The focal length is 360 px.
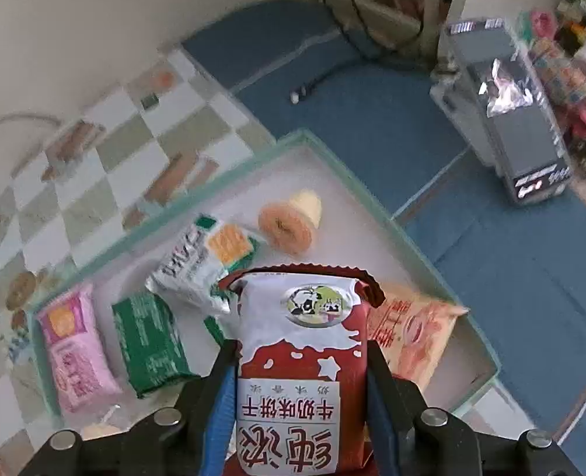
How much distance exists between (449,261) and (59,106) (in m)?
0.495

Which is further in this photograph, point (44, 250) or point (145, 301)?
point (44, 250)

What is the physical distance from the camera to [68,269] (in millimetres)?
295

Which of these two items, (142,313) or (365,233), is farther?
(365,233)

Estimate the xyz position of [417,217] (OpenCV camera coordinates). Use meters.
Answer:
(0.096, -0.017, 0.267)

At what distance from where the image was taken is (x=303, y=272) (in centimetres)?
11.1

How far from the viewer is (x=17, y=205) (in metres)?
0.353

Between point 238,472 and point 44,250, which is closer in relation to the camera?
point 238,472

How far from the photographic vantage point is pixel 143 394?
21.4 centimetres

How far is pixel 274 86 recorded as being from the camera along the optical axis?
1.165ft

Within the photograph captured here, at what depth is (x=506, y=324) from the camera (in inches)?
8.64

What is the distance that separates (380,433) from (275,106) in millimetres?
320

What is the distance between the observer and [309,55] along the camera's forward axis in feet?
1.221

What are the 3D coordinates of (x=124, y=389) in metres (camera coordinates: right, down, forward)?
(-0.125, 0.110, 0.227)

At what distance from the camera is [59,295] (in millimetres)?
252

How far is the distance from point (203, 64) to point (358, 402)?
419mm

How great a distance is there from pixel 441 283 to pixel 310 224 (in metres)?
0.093

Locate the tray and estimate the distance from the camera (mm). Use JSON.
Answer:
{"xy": [283, 141], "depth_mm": 280}

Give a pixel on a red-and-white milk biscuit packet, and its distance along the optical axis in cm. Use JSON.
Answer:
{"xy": [299, 368], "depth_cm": 9.6}
